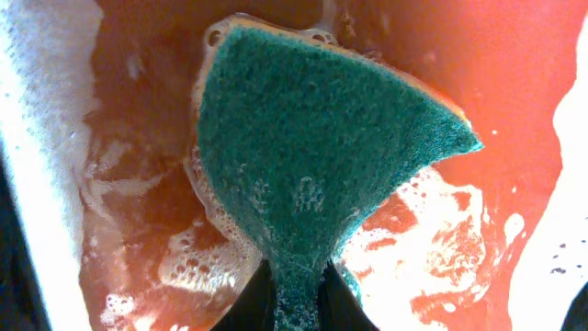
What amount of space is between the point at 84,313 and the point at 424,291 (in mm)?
112

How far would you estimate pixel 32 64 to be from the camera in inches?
2.80

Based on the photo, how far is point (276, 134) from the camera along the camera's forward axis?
0.259 feet

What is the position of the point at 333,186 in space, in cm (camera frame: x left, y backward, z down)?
(-1.0, -8.1, 0.5)

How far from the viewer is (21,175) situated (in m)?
0.077

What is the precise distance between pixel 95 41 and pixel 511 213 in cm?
13.8

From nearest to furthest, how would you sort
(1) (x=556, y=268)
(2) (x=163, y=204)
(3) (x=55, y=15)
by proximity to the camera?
1. (3) (x=55, y=15)
2. (2) (x=163, y=204)
3. (1) (x=556, y=268)

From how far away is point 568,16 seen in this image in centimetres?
8.3

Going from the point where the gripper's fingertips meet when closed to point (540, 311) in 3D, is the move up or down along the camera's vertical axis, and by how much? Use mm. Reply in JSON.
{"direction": "down", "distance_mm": 22}

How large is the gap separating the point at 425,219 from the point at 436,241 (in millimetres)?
10

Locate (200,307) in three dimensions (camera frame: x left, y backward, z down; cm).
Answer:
(3.2, -9.8, 4.7)

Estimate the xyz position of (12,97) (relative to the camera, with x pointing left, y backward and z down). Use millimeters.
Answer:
(69, -72, -17)

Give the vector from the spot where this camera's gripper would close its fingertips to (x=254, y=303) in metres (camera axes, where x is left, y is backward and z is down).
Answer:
(0.008, 0.032, -0.004)

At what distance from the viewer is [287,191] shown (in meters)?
0.081

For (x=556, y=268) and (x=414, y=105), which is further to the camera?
(x=556, y=268)

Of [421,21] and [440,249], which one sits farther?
[440,249]

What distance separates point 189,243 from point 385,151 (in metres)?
0.065

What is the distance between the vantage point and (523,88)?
9.3cm

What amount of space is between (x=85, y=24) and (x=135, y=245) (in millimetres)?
61

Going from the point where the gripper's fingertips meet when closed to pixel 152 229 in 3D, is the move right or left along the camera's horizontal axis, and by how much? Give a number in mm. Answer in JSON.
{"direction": "left", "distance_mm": 43}

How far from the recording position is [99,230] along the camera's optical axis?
0.086 metres

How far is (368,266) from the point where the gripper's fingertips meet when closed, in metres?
0.025

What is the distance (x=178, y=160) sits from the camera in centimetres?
8.7

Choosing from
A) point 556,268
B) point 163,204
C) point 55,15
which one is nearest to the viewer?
point 55,15

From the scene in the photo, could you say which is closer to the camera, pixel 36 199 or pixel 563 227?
pixel 36 199

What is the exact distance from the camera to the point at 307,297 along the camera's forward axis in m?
0.081

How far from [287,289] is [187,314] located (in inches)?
1.61
